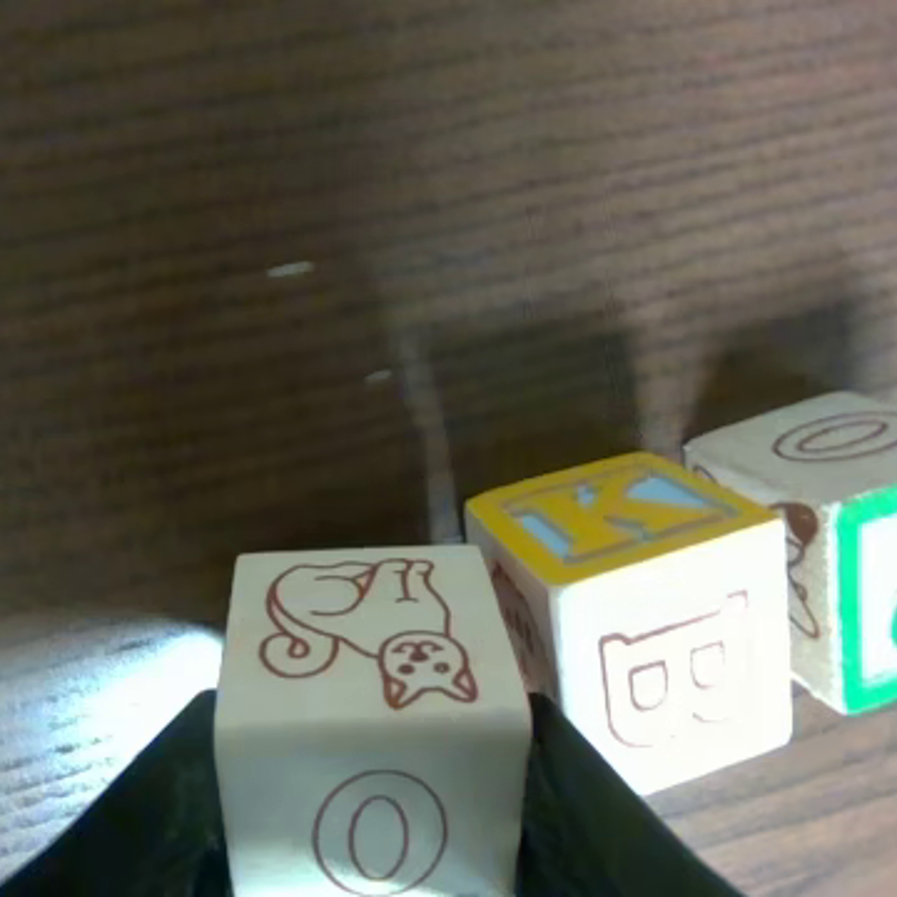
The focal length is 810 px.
<question>Along the viewing direction, how far away is the cream block at (374, 721) in centimeters?</question>
<answer>7.5</answer>
<question>Along the viewing direction, how far away is the blue-lettered block at (641, 624) in centimeters?</question>
<answer>8.9</answer>
<question>How wide does the blue-lettered block at (641, 624) measure in centimeters?</question>
<answer>3.0</answer>
<question>Give the 3D distance separating the cream block at (374, 721) and the blue-lettered block at (641, 624). Measure in centimeters.</question>
<answer>3.3</answer>
